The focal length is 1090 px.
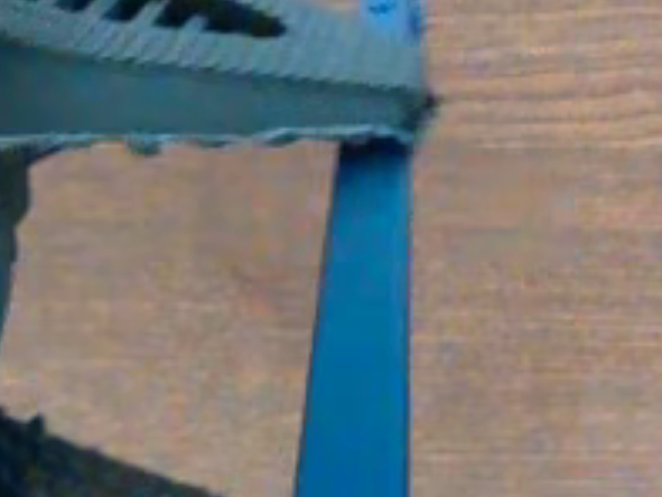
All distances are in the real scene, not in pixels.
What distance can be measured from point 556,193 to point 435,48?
63 millimetres

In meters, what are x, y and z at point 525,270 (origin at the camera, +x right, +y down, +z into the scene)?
(0.060, 0.007, 0.335)

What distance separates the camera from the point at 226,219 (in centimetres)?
35.7

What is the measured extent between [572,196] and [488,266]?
34 millimetres

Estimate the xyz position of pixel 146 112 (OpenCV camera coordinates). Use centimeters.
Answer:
(-1.7, -1.3, 10.1)

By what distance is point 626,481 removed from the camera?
318 millimetres

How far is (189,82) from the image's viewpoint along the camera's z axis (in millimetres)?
101

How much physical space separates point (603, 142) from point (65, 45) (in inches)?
10.45

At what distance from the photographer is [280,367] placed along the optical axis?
0.343 meters

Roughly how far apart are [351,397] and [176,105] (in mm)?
32

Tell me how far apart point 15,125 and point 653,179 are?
26.8 centimetres

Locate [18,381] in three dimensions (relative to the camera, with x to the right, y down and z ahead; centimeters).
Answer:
(-10.2, 4.3, 35.9)

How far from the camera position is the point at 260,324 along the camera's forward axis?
347 millimetres

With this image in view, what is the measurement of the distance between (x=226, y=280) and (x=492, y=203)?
88 millimetres

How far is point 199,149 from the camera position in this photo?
1.192ft

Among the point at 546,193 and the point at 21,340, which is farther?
the point at 21,340

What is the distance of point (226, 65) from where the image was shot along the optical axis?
10.2 cm

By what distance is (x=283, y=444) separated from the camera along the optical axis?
0.338 meters

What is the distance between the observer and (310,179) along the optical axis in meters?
0.354
